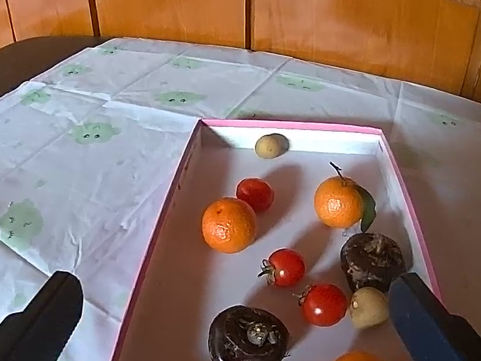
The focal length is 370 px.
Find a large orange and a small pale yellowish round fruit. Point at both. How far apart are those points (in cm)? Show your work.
Large orange: pixel (338, 206), depth ≈ 26.6 cm
Small pale yellowish round fruit: pixel (368, 311), depth ≈ 20.1 cm
Difference across the image ≈ 5.9 cm
Depth difference = 26.6 - 20.1 = 6.5 cm
Total distance = √(difference across the image² + depth difference²) = √(5.9² + 6.5²) = 8.8 cm
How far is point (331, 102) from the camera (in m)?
0.456
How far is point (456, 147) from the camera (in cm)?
38.0
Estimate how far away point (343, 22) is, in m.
0.533
